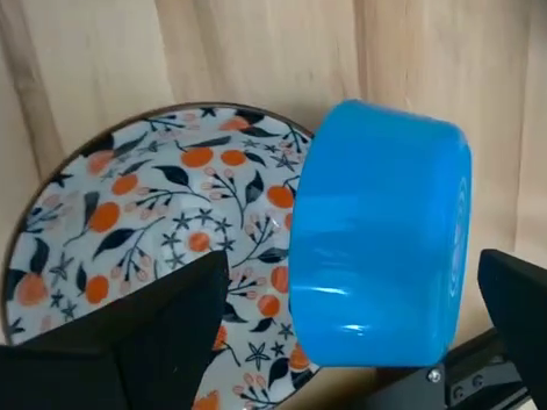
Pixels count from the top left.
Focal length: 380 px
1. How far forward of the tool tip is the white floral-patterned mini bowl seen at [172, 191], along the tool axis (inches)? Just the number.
2.0
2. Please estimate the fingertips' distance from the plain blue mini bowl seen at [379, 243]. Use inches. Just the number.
0.4
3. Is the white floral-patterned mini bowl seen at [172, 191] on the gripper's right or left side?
left
